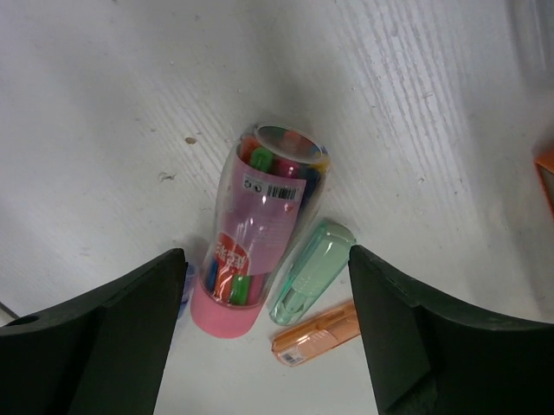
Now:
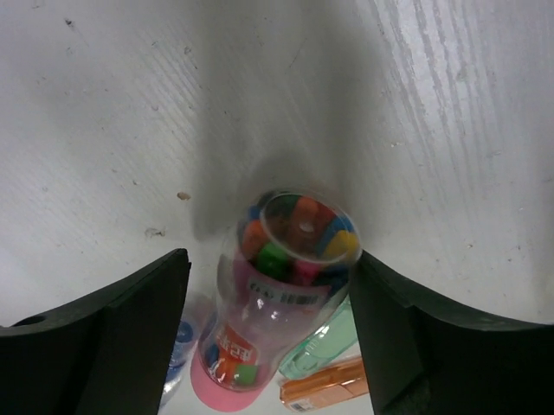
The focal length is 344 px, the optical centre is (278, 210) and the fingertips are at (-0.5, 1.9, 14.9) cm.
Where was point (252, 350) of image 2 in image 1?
[244, 257]
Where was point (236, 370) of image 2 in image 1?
[232, 283]
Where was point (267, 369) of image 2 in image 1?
[260, 283]
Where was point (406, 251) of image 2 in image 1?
[371, 185]
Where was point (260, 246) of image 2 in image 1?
[253, 149]
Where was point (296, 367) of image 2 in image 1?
[285, 309]
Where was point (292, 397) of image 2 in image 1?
[282, 347]
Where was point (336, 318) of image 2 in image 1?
[317, 250]
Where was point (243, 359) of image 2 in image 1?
[237, 266]
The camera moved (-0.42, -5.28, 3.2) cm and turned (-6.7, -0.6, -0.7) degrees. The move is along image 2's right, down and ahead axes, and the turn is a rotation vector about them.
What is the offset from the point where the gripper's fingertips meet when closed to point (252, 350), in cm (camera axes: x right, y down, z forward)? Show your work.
Same point in image 1: (244, 257)
Lens distortion: small
Without the rotation = (244, 257) rotated by (6.7, 0.6, 0.7) degrees = (248, 216)
Shift in y = 216 - 350 = -134 px
Pixels from centre = 216 - 210 = 6 px
Depth = (focal length * move down - pixels from centre * move ahead) / shift = (344 * (-5.28) - 6 * 3.2) / (-134) = (-1816.32 - 19.2) / (-134) = -1835.52 / (-134) = 13.7 cm
Right of the camera = (x - centre x) * depth / focal length = (252 - 278) * 13.7 / 344 = -1.0 cm
Down from the camera = (y - centre y) * depth / focal length = (350 - 210) * 13.7 / 344 = 5.6 cm
Offset = (right, down, depth) - fingertips = (-1.0, 5.6, 13.7) - (-0.5, 1.9, 14.9) = (-0.5, 3.7, -1.2) cm
Between the fingers? maybe
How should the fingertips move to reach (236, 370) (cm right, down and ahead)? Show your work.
Same point in image 1: (232, 283)
Lens distortion: small
Without the rotation = (232, 283) rotated by (6.7, 0.6, 0.7) degrees = (236, 241)
Shift in y = 241 - 370 = -129 px
Pixels from centre = 241 - 210 = 31 px
Depth = (focal length * move down - pixels from centre * move ahead) / shift = (344 * (-5.28) - 31 * 3.2) / (-129) = (-1816.32 - 99.2) / (-129) = -1915.52 / (-129) = 14.8 cm
Right of the camera = (x - centre x) * depth / focal length = (236 - 278) * 14.8 / 344 = -1.8 cm
Down from the camera = (y - centre y) * depth / focal length = (370 - 210) * 14.8 / 344 = 6.9 cm
Offset = (right, down, depth) - fingertips = (-1.8, 6.9, 14.8) - (-0.5, 1.9, 14.9) = (-1.3, 5.0, -0.1) cm
Between the fingers? no
